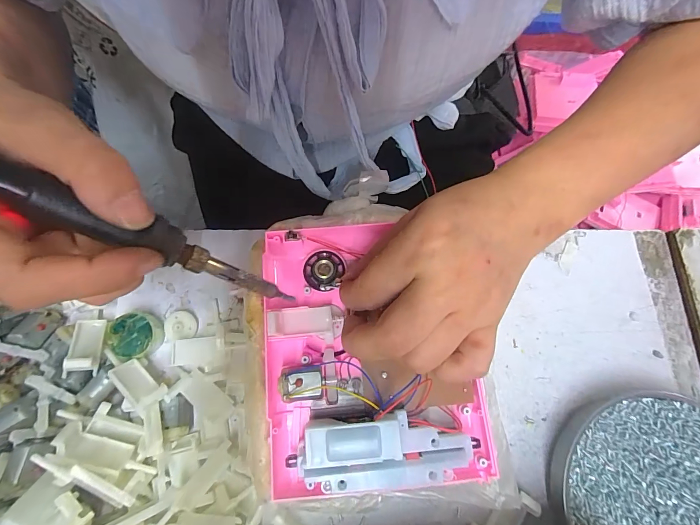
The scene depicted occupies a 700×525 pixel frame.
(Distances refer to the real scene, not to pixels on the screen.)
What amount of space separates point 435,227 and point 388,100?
11.5cm

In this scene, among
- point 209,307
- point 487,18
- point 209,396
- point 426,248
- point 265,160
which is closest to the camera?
point 426,248

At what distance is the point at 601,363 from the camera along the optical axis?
0.25 metres

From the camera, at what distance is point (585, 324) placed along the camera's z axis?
262 mm

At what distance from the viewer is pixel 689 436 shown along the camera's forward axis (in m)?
0.22

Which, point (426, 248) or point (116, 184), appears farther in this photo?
point (426, 248)

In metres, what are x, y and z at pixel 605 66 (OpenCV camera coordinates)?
(0.527, -0.405, 0.687)

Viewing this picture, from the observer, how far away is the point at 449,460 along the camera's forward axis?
0.19m

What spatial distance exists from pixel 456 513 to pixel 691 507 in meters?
0.15

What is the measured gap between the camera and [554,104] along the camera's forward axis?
2.233 feet

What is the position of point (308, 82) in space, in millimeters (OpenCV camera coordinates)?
(-26, -114, 212)

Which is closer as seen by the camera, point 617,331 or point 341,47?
point 341,47

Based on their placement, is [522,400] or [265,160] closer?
[522,400]

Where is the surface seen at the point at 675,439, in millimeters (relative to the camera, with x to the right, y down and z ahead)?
(214, 117, 219)

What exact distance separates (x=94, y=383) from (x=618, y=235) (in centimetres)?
41.4

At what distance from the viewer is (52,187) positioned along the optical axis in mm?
125

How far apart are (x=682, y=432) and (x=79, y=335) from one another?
16.24 inches

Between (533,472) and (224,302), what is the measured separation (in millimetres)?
255

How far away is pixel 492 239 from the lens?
0.17m

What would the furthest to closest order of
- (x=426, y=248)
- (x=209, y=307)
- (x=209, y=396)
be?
(x=209, y=307) > (x=209, y=396) > (x=426, y=248)

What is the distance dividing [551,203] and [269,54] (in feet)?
0.57

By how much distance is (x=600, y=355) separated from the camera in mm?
254

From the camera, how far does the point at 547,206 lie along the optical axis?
0.623 ft
